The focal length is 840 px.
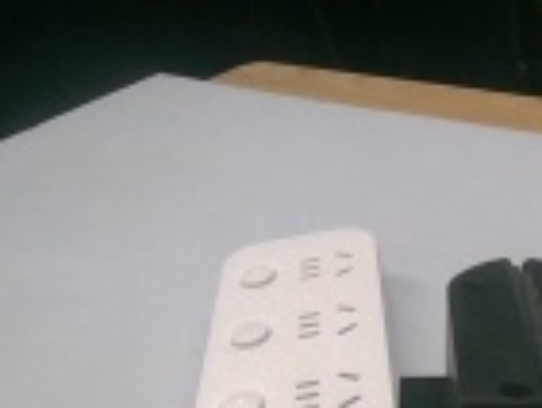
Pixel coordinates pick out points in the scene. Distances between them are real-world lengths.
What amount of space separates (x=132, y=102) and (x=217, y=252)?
1.038ft

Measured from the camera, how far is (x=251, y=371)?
30.0 cm

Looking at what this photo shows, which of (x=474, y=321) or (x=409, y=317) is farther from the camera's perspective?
(x=409, y=317)

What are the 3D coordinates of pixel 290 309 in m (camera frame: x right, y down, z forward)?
(0.008, 0.042, 0.331)

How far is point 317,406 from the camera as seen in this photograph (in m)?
0.273

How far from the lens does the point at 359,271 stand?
344 mm

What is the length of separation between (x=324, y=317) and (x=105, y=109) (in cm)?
46.1

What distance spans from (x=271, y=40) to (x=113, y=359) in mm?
1415

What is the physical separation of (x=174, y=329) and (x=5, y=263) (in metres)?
0.147

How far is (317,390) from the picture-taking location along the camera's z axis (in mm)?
282

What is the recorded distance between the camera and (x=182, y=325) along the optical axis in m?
0.396

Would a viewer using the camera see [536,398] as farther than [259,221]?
No

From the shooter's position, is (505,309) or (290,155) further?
(290,155)

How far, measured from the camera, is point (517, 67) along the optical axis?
1819 millimetres

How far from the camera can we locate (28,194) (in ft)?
1.941

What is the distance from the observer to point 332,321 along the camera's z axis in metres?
0.316

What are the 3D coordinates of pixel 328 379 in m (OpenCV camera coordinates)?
(0.020, 0.060, 0.286)

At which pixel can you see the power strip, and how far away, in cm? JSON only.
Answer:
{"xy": [286, 382], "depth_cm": 28.9}
